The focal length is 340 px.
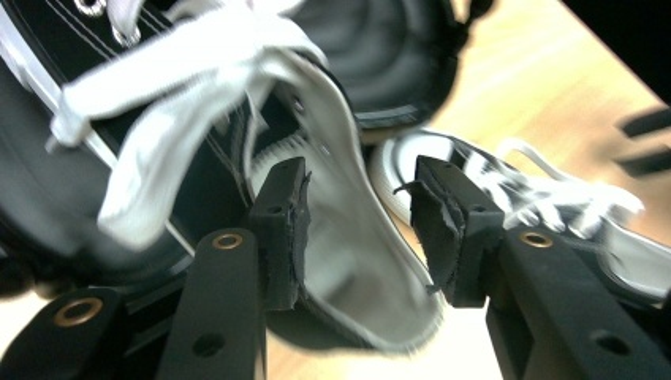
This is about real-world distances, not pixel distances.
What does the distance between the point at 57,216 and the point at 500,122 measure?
1.186 ft

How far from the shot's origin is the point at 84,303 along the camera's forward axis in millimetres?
62

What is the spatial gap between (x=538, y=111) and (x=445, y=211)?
339mm

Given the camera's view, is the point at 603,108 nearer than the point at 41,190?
No

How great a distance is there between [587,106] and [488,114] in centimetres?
12.3

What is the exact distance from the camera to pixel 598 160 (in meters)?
0.35

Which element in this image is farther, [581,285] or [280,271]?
[280,271]

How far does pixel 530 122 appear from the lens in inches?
13.94

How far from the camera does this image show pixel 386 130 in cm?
22.1

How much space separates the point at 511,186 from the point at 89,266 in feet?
0.89

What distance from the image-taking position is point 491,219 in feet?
0.26

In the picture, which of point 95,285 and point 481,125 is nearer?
point 95,285

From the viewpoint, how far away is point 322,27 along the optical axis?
0.728 feet

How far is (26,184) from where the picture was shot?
148 mm

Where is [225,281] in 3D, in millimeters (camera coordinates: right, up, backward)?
(-20, -17, -64)

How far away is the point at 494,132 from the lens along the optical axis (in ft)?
1.13

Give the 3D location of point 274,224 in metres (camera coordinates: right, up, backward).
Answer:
(-0.014, -0.008, -0.079)
